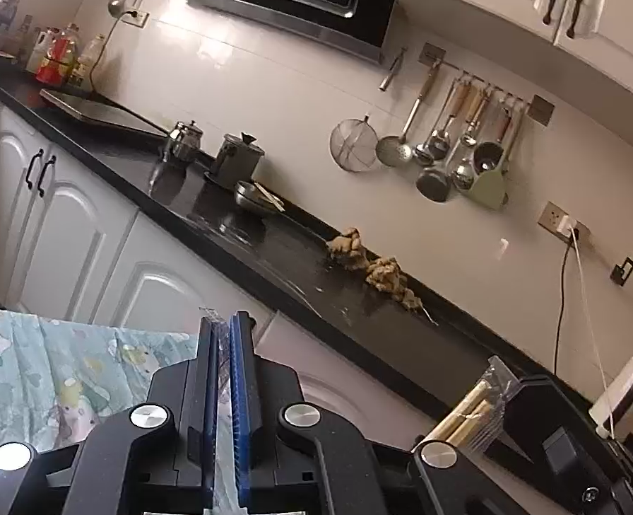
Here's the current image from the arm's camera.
From where the picture was taken, pixel column 472, row 56 is about 116.3 cm away.
In camera coordinates, pixel column 559, row 395 has a depth of 10.7 cm.
A string stretched from pixel column 559, row 395 to pixel column 350, row 443 would measure 7.2 cm.
